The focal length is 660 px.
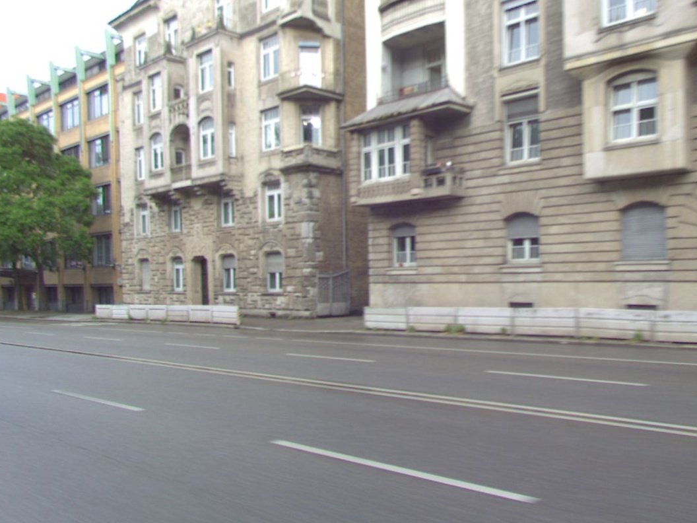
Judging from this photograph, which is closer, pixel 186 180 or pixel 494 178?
pixel 494 178

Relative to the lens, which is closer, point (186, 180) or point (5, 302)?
point (186, 180)

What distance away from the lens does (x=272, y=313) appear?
1272 inches

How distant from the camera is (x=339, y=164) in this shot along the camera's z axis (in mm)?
31429

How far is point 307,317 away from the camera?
30.2 meters

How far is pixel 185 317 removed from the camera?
33.0m

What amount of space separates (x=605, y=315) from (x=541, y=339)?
1.99 meters

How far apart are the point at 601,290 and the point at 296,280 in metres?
15.2

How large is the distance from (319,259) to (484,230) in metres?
9.78

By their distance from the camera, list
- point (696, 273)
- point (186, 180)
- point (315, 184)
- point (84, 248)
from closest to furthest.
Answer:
1. point (696, 273)
2. point (315, 184)
3. point (186, 180)
4. point (84, 248)

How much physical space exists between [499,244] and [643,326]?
7247mm

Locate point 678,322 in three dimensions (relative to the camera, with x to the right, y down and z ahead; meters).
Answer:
(8.07, 1.44, 15.26)

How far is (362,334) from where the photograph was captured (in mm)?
23193

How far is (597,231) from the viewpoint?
19.7 metres

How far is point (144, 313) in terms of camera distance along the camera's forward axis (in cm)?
3609

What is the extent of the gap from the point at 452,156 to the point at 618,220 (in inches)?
272

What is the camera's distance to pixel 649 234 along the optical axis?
18.7 m

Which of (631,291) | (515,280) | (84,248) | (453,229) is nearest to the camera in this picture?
(631,291)

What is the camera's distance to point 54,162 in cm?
5492

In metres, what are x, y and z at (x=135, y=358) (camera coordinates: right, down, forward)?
(-4.99, 2.25, 16.25)

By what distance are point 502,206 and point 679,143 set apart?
6.50 meters

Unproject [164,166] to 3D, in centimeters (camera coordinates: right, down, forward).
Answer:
(-1001, -503, 3807)

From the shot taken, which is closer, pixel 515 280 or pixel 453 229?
pixel 515 280
